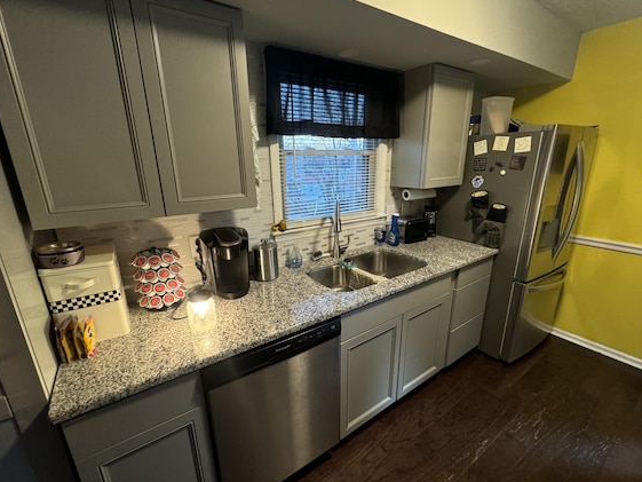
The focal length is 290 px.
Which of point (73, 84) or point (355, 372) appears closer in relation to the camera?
point (73, 84)

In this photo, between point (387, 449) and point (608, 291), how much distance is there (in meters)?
2.14

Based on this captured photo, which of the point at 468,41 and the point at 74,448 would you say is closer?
the point at 74,448

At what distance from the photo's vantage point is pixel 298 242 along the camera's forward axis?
191cm

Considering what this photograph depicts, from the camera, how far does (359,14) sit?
1158mm

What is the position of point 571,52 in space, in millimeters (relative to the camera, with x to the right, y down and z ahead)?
(1824, -1372, 2099)

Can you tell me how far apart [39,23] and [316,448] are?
6.28ft

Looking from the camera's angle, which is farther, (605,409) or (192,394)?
(605,409)

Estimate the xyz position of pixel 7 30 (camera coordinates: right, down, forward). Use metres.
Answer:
(-0.87, -0.58, 0.81)

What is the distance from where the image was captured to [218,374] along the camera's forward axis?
1013 millimetres

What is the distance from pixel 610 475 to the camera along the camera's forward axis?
1412 millimetres

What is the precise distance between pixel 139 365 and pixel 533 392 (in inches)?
93.6

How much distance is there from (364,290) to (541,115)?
230 cm

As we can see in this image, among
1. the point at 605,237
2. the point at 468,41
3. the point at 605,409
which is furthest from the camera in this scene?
the point at 605,237

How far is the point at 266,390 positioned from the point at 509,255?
186 centimetres

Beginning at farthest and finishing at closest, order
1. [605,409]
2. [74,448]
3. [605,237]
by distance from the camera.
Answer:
1. [605,237]
2. [605,409]
3. [74,448]

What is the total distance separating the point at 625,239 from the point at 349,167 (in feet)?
6.92

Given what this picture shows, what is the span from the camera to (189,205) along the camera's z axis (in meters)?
1.15

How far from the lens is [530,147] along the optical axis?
5.98ft

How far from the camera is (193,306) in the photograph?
113cm

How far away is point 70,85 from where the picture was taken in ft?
2.94

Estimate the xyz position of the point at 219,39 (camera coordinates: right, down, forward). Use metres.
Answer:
(-0.39, -0.76, 1.10)

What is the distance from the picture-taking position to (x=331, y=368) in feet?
4.37
